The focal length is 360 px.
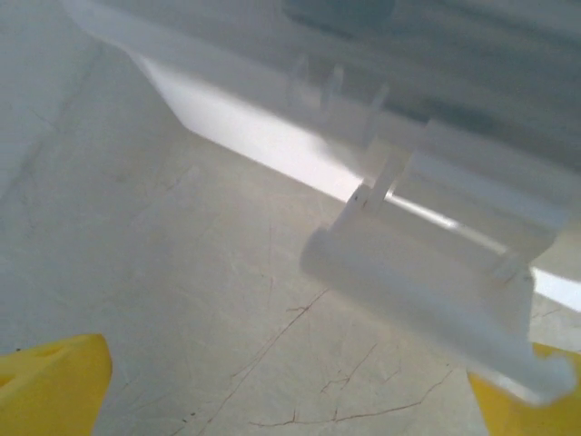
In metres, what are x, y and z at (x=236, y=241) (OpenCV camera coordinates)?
(-0.020, 0.009, 0.149)

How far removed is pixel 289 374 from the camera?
0.131 meters

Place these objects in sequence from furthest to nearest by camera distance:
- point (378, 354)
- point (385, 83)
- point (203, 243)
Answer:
point (203, 243) → point (378, 354) → point (385, 83)

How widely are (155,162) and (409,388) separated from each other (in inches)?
5.57

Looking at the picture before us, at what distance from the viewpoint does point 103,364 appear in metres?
0.091

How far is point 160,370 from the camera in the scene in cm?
13.7

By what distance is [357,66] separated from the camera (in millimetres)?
76

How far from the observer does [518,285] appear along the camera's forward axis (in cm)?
8.3

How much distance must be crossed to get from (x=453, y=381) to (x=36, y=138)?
216mm

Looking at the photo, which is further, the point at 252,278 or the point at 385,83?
the point at 252,278

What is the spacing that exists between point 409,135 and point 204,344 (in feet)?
0.356

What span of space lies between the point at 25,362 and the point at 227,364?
0.074 meters

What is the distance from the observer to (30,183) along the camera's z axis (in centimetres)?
17.0

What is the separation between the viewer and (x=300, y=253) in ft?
0.473

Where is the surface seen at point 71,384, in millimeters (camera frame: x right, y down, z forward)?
(-47, 37, 78)

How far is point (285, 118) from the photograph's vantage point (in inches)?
3.39

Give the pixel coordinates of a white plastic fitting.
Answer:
[427, 282]
